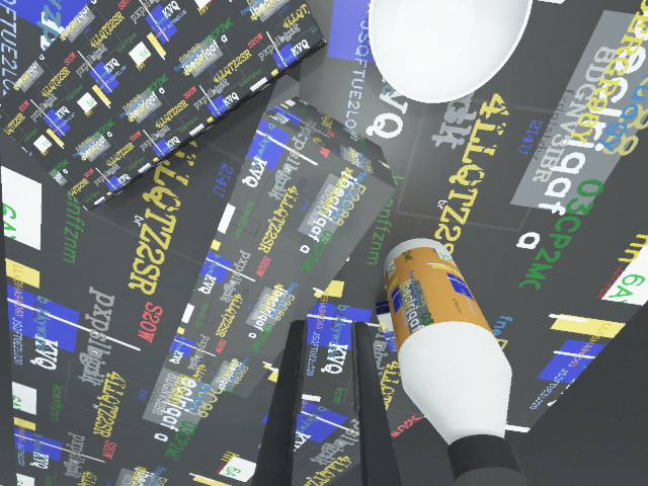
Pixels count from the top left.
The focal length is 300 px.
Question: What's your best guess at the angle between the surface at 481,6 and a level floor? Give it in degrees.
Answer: 41 degrees

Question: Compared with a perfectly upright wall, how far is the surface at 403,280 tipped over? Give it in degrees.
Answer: 0 degrees

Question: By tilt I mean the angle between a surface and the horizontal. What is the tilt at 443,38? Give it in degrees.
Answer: 0 degrees

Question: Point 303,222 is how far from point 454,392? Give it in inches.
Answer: 4.6 inches

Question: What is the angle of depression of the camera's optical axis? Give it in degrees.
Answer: 59 degrees

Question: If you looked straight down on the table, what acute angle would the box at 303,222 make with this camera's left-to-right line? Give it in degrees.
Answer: 62 degrees

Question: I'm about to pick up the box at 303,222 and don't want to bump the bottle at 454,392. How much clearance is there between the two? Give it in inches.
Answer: 2.3 inches

